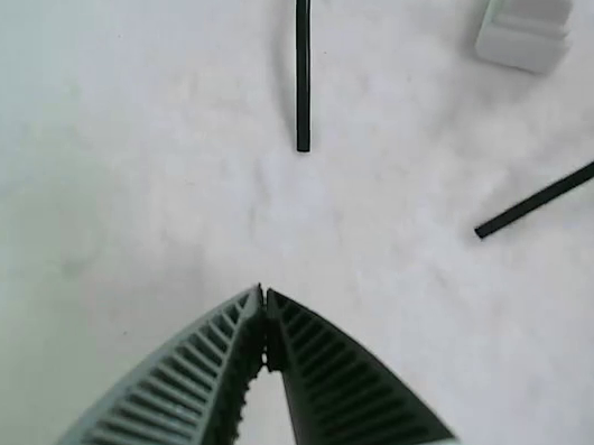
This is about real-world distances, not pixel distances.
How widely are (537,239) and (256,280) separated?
0.319ft

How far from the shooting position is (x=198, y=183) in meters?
0.20

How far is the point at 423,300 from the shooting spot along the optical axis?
17.2 cm

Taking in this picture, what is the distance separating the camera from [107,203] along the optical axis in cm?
20.2

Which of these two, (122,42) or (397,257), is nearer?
(397,257)

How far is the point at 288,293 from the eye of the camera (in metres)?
0.18

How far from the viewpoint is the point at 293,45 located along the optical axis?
0.20 meters

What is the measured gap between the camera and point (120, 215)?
0.20m

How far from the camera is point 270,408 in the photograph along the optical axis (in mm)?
175

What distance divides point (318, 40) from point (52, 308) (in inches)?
5.80

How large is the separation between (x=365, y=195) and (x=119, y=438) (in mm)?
123

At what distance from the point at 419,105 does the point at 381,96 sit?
0.047 feet

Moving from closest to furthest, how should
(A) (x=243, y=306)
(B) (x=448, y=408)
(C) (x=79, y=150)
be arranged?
(A) (x=243, y=306)
(B) (x=448, y=408)
(C) (x=79, y=150)

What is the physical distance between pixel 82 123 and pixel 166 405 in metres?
0.16

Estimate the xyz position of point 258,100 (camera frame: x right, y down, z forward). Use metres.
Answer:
(-0.015, -0.048, 0.198)

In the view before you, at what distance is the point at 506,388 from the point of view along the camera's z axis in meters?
0.16

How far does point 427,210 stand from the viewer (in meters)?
0.18

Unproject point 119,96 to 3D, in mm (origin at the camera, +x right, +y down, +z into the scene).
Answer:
(-74, -52, 210)

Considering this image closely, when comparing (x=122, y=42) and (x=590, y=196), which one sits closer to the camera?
(x=590, y=196)

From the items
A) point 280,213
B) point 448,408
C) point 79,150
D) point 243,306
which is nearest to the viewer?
point 243,306

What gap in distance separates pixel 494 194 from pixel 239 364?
0.11 metres

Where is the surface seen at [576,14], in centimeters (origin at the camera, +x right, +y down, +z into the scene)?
(10.0, -7.5, 18.0)
